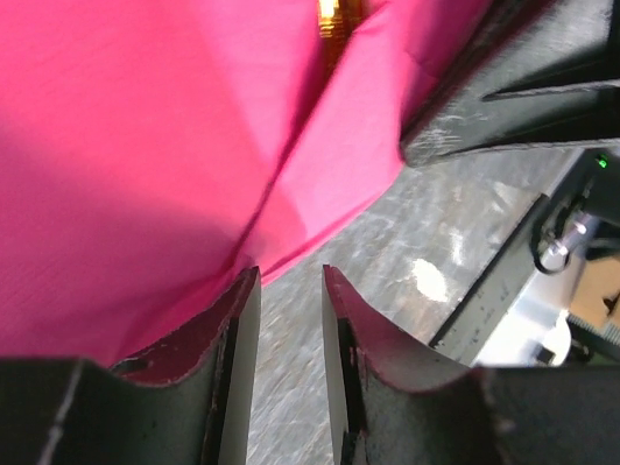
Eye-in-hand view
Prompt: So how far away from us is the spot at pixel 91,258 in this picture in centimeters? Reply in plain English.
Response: The z-distance from the camera to the spot at pixel 91,258 is 10.6cm.

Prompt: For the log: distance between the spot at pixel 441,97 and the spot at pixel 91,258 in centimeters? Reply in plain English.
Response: The distance of the spot at pixel 441,97 from the spot at pixel 91,258 is about 12.7cm.

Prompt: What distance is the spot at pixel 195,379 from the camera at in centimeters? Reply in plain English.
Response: Seen from the camera, the spot at pixel 195,379 lies at a depth of 6.5cm.

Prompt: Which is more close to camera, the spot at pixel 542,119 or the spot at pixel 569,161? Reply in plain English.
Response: Of the spot at pixel 569,161 and the spot at pixel 542,119, the one nearer the lens is the spot at pixel 542,119.

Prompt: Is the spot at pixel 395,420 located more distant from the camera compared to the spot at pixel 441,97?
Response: No

